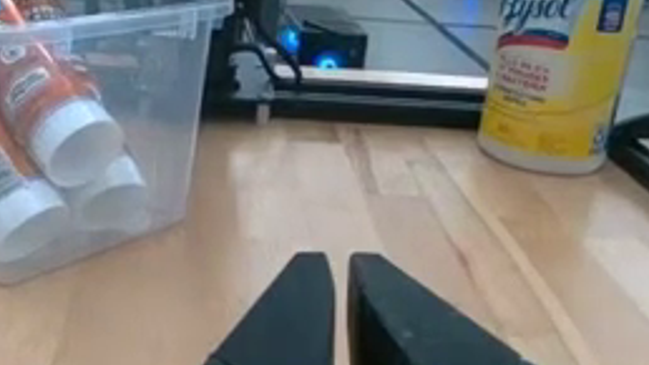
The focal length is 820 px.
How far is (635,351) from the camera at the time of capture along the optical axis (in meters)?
0.458

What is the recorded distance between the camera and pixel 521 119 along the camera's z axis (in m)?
0.668

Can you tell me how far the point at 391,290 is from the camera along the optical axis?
94 millimetres

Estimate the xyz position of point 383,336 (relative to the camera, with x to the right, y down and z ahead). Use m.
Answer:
(0.006, 0.016, 0.088)

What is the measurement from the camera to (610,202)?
0.642m

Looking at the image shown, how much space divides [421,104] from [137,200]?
0.351 m

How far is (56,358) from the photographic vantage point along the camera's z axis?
0.387 meters

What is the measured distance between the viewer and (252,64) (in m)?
0.778

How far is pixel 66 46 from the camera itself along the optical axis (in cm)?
40.6

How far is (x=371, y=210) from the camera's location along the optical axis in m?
0.583

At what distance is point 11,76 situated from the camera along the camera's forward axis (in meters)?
0.398

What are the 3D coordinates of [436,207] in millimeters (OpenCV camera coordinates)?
(79, 18, 600)

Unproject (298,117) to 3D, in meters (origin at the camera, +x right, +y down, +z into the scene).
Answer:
(-0.026, -0.060, 0.743)

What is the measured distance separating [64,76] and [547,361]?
11.49 inches

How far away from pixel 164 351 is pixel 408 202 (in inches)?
9.90

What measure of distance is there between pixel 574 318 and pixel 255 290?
0.598ft

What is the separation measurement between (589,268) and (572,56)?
0.178 meters
